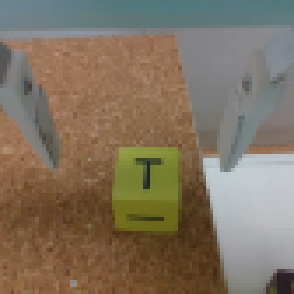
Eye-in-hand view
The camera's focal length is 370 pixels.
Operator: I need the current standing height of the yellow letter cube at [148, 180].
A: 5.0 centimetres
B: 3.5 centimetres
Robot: B
